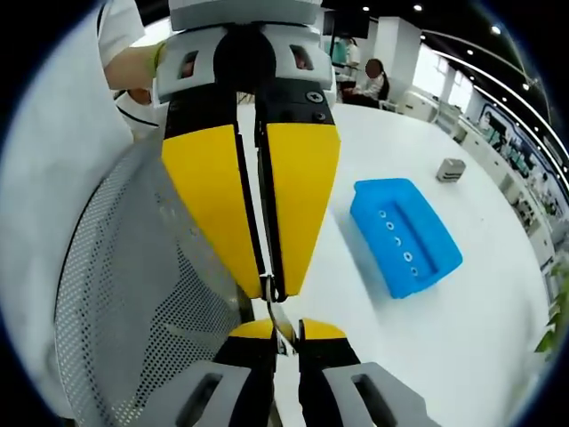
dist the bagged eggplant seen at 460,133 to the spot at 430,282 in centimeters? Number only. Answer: not visible
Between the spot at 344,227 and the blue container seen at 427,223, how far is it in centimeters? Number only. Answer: 13.9
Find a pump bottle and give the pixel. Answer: no pump bottle in view
